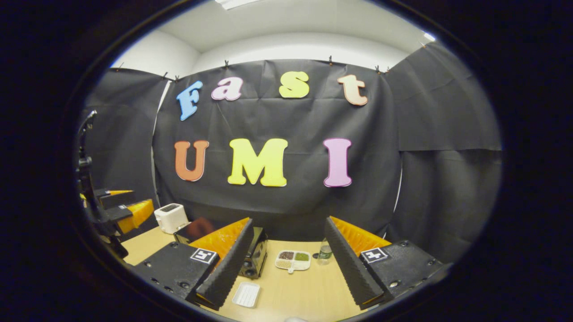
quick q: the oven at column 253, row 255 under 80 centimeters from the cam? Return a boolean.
true
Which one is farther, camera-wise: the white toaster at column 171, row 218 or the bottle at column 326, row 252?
I'd go with the white toaster.
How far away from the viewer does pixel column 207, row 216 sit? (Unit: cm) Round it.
It's 77 centimeters away.
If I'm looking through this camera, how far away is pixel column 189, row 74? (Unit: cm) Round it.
Maybe 79 centimeters.
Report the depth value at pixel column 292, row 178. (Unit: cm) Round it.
76 centimeters, roughly.
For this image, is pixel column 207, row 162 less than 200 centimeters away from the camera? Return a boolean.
true
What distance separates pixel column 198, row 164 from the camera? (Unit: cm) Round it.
78 centimeters, roughly.
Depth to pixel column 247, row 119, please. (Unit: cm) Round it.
Roughly 76 centimeters.
